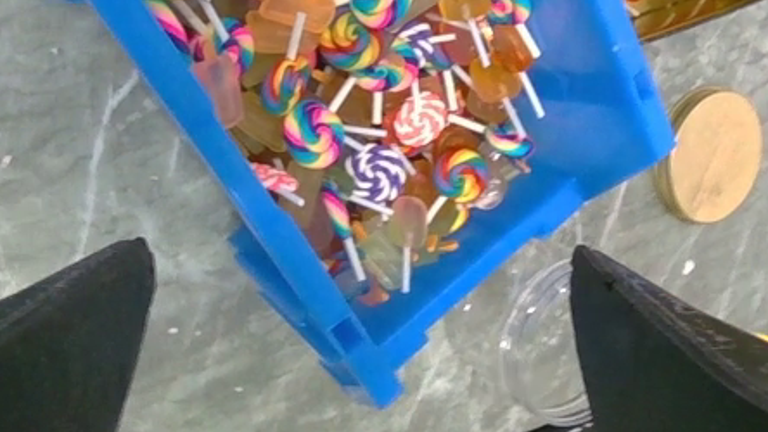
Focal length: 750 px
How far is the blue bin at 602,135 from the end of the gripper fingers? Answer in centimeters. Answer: 18.5 cm
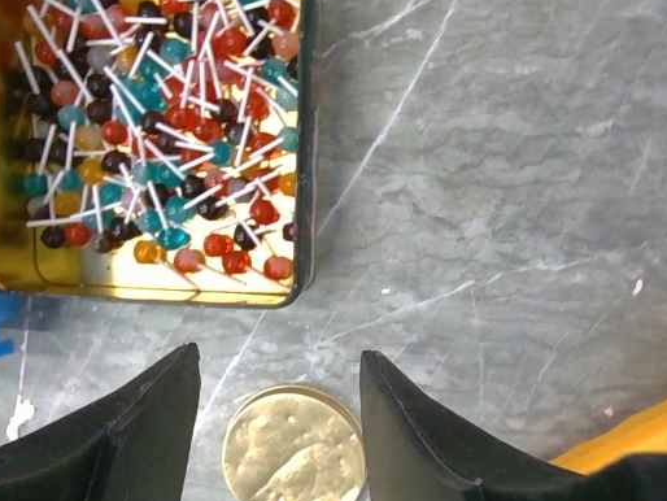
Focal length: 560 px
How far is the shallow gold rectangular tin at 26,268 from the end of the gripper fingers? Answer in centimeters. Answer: 23.0 cm
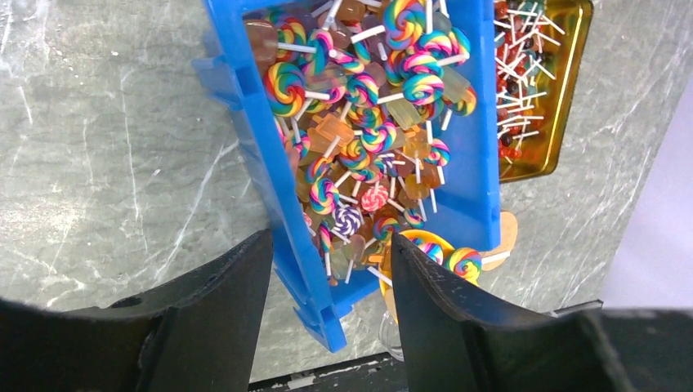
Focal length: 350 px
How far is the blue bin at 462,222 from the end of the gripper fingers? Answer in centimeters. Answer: 16.7 cm
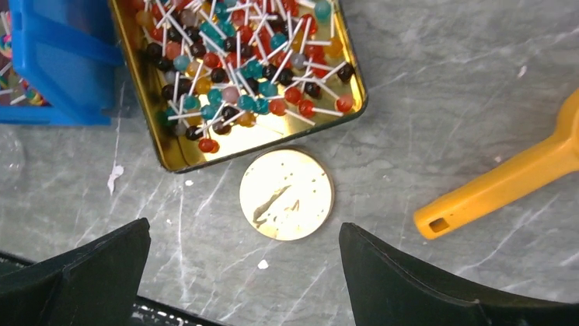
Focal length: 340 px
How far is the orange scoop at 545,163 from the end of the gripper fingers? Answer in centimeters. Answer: 21.9 cm
